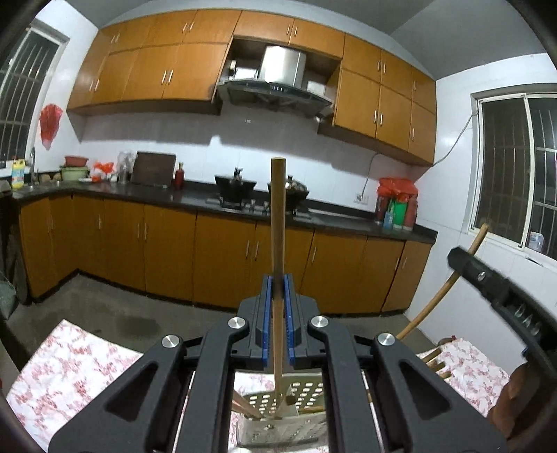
Query: I'm wondering how far the spot at pixel (461,235) is from the spot at pixel (438,184). Report lengths in metres. Roughly is fine.
Result: Approximately 0.6 metres
Query: I'd like to know how much farther the spot at pixel (420,181) is than the spot at pixel (438,184) from where the camera is. Report lengths in metres. Roughly is fine.
Result: Approximately 0.3 metres
Query: Tell me the distance between the spot at pixel (266,118) and the spot at pixel (420,181). Report lengths in metres. Roughly is fine.
Result: Approximately 1.6 metres
Query: Camera-to-spot at pixel (266,118) range (metres)? Roughly is fine.
Result: Approximately 1.7 metres
Query: Give me the range from the camera to the spot at pixel (461,235). Report lengths in metres. Roughly is fine.
Result: Approximately 1.3 metres
Query: Is the spot at pixel (185,351) out past 0.03 metres from the camera?
Result: Yes
Query: How far does the camera sit from the spot at pixel (399,282) (metres)? Roughly is fine.
Result: Approximately 1.6 metres
Query: How much distance separates the camera from the spot at pixel (220,263) (metres)? Roughly is fine.
Result: Approximately 1.4 metres
